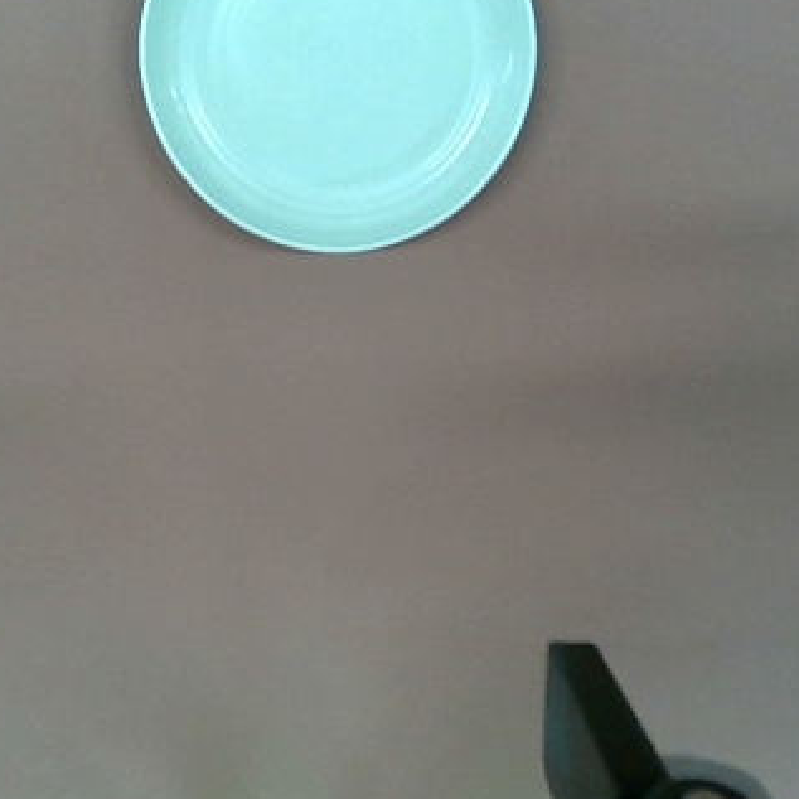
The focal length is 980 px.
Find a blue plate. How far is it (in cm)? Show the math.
Position in the image: (336, 41)
Opposite edges: (139, 49), (535, 49)
Span in pixels = 535 − 139 = 396 px
Physical span ≈ 19.8 cm
Distance from the camera = focal length × physical span ÷ span in pixels = 980 × 19.8 ÷ 396 = 49.0 cm
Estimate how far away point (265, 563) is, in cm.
59.5
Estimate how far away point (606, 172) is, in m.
0.52
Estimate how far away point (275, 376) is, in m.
0.56
